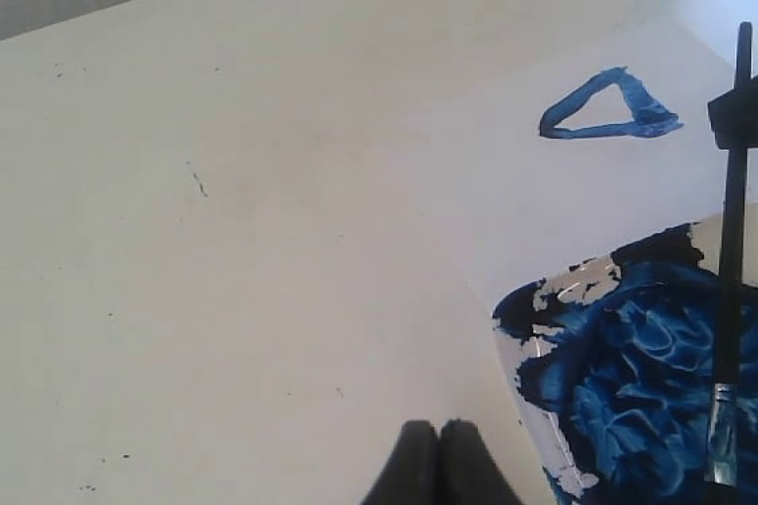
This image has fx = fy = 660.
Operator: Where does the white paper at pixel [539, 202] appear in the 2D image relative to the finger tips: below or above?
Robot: Above
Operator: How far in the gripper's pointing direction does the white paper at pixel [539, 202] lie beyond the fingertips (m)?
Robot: 0.364 m
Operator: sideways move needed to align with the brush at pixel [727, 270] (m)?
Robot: 0.186 m right
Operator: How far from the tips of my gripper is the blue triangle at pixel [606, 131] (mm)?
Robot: 446 mm
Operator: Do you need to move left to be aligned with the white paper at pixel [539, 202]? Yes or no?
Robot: No
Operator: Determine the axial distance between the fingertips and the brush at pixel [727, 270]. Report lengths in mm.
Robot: 297 mm
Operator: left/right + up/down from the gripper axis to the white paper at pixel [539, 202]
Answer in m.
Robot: 0.077 m right; 0.033 m down
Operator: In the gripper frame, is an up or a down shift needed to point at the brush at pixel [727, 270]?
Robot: Down
